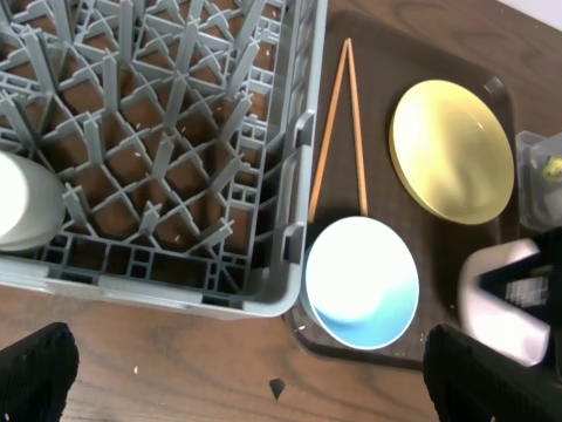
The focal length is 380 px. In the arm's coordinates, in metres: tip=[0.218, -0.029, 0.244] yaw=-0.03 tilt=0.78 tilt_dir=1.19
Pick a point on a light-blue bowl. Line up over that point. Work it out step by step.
Light-blue bowl: at (361, 280)
Going straight down, the gripper lands at: (148, 321)
Error right in the image: about 0.209 m
Error up in the image: about 0.040 m
Image right, in the arm's axes = (cos(yaw), sin(yaw)) = (cos(-0.03), sin(-0.03)) = (1.000, -0.030)
Image up, in the arm's axes = (-sin(yaw), cos(yaw)) = (0.030, 1.000)
Move = error right * image right + error up * image up = 0.209 * (1.000, -0.030) + 0.040 * (0.030, 1.000) = (0.210, 0.034) m
Target = tip + move = (0.218, -0.029) + (0.210, 0.034) = (0.428, 0.005) m
Length of the move = sqrt(0.210^2 + 0.034^2) = 0.213 m
Lined up to begin with (within 0.02 m)? 0.213 >= 0.02, so no
